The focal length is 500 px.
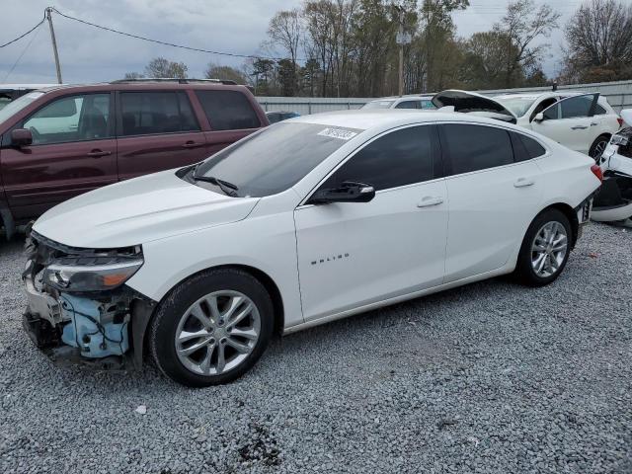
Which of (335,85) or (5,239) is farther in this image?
(335,85)

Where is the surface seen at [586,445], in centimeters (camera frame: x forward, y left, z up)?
(251, -134, -104)

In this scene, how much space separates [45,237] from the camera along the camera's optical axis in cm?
299

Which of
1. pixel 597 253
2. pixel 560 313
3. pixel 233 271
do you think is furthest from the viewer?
pixel 597 253

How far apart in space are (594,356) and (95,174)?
203 inches

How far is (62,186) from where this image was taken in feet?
18.2

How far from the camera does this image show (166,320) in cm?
275

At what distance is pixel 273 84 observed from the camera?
43.2 m

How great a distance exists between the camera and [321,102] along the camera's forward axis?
86.1ft

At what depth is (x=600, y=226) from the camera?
6.84 meters

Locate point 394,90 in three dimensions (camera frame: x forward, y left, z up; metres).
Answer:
(45.78, -7.13, 13.32)

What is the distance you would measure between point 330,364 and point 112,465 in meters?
1.41

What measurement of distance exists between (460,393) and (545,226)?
2.09 m

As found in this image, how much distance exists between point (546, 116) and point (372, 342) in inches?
338

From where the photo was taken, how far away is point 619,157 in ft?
22.2

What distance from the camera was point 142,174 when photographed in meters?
5.94

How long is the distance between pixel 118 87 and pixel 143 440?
181 inches

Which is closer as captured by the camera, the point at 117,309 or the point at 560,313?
the point at 117,309

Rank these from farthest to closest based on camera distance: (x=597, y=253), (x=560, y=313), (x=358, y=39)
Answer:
(x=358, y=39), (x=597, y=253), (x=560, y=313)

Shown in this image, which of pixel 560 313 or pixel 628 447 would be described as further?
pixel 560 313

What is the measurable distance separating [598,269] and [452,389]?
2.94 meters

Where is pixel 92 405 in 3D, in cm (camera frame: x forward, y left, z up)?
(285, 126, -95)

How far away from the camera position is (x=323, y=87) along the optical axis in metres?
46.2
